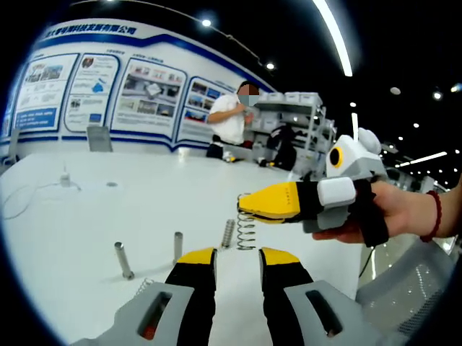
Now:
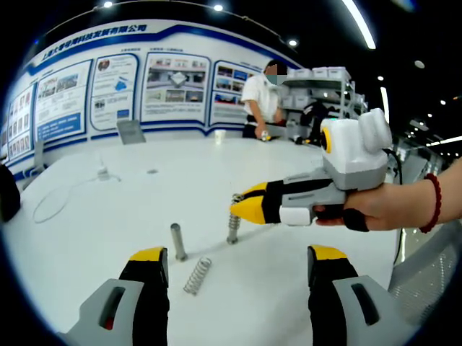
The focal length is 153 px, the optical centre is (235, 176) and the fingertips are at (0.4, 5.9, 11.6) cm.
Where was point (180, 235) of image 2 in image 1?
[123, 254]
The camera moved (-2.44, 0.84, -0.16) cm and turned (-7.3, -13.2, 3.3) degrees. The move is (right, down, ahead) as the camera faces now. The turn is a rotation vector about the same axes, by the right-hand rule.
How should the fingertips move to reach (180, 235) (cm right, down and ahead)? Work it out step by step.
Match in image 1: (123, 254)
Lens distortion: too large to triangulate
Depth by eye ≈ 15.9 cm
Right of the camera ≈ -6.3 cm
Down from the camera ≈ 6.7 cm
Offset = (right, down, depth) - fingertips = (-6.3, 6.7, 15.9) - (0.4, 5.9, 11.6) = (-6.7, 0.8, 4.3) cm
Would closing now pinch that exact spot? no
